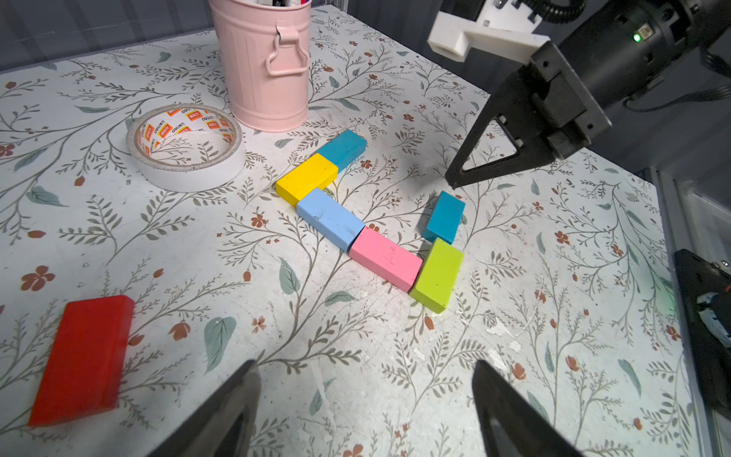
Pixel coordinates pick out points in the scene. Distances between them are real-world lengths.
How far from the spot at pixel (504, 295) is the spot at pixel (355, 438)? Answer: 17.8 centimeters
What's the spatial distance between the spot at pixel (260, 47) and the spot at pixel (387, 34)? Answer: 48.3 centimeters
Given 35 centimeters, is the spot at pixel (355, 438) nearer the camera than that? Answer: Yes
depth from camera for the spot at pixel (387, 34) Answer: 60.3 centimeters
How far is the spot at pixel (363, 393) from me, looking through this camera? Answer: 17.7 centimeters
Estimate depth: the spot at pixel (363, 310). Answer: 21.0 centimeters
